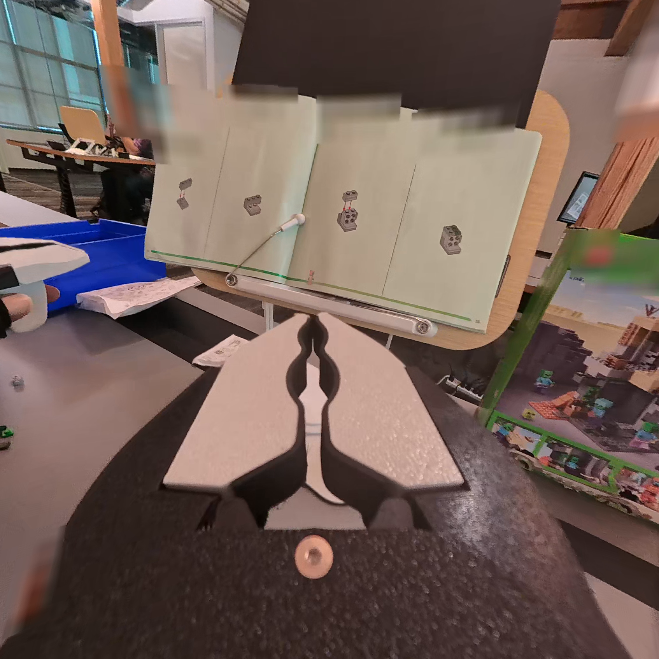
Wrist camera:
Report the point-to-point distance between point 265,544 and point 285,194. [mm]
303 millimetres.
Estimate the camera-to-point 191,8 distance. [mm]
4090 millimetres.
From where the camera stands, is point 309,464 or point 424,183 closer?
Point 424,183.
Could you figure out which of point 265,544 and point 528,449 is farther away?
Point 528,449.
